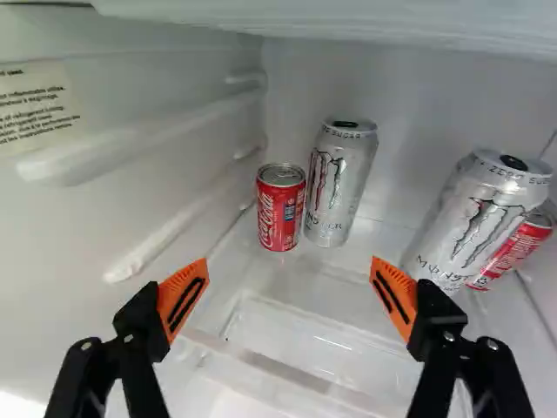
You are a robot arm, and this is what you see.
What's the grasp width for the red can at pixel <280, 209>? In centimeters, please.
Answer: ~5.2 centimeters
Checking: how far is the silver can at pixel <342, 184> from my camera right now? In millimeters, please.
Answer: ~218 millimeters
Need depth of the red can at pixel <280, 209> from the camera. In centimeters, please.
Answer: ~22.2 centimeters
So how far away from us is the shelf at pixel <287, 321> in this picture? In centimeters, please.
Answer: ~36.8 centimeters
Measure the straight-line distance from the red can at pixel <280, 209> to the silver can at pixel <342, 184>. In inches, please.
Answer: ~2.8 inches
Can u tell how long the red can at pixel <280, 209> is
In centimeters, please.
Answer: ~10.6 centimeters
